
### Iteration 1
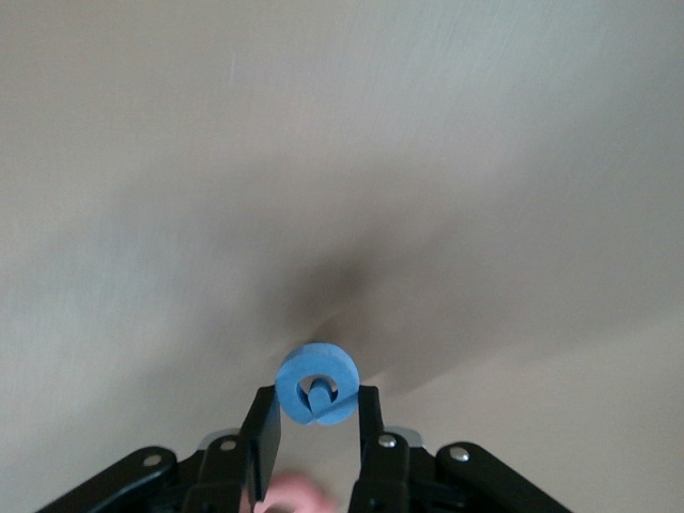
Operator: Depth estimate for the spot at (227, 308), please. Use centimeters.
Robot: 16.7 cm.
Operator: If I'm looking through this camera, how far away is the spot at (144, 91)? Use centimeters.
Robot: 14.7 cm.

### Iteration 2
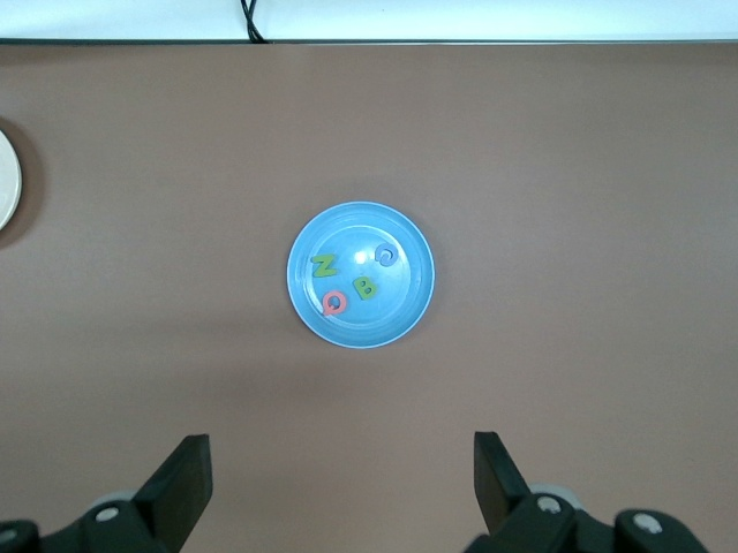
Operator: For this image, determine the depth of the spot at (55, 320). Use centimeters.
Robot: 62.8 cm.
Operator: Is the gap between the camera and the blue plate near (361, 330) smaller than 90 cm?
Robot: Yes.
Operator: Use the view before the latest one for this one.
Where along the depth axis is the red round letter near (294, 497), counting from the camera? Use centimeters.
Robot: 18.5 cm.
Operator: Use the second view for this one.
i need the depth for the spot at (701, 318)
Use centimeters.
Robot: 62.7 cm.
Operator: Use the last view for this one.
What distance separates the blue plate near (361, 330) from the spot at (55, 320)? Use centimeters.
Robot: 43.5 cm.
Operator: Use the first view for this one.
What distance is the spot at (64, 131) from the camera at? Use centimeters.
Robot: 15.2 cm.
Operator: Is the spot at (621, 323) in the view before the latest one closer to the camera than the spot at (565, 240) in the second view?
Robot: Yes.
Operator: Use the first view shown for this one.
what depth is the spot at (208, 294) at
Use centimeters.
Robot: 16.6 cm.
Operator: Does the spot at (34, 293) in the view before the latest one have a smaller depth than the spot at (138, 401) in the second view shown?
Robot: Yes.
